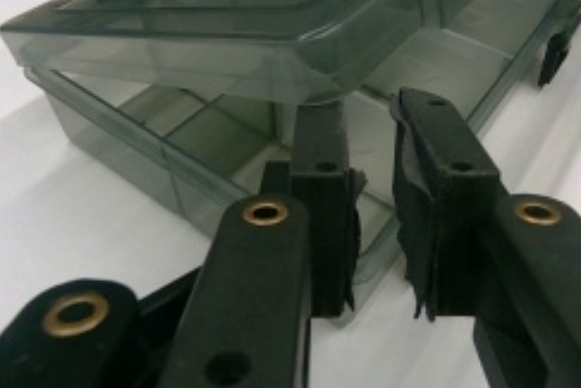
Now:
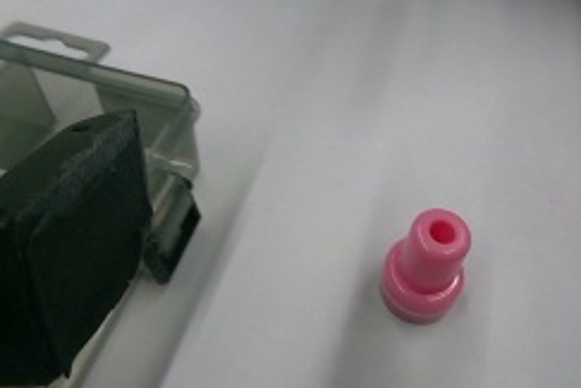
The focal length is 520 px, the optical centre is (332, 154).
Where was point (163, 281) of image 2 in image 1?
[545, 82]
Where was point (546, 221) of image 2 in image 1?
out of view
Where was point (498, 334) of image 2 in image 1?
out of view
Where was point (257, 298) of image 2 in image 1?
out of view
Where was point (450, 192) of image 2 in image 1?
out of view
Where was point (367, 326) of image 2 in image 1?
out of view
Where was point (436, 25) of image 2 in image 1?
out of view
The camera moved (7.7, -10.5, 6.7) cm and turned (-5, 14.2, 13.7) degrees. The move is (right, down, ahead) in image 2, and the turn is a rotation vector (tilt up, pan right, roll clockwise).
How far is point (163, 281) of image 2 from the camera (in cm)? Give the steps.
In image 1: (545, 82)
Lens distortion: small
With the camera's turn undone = (545, 82) rotated by (5, -14.2, -13.7) degrees = (383, 9)
Parallax in y = 9 - 281 = -272 px
Pixels from centre = 9 - 154 = -145 px
Depth = (focal length × move down - pixels from centre × move ahead) / parallax = (520 × (-10.5) - (-145) × 6.7) / (-272) = (-5460 - (-971.5)) / (-272) = -4488.5 / (-272) = 16.5 cm
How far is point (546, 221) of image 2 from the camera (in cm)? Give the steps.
In image 1: out of view, so can't triangulate
Depth ≈ 19.9 cm
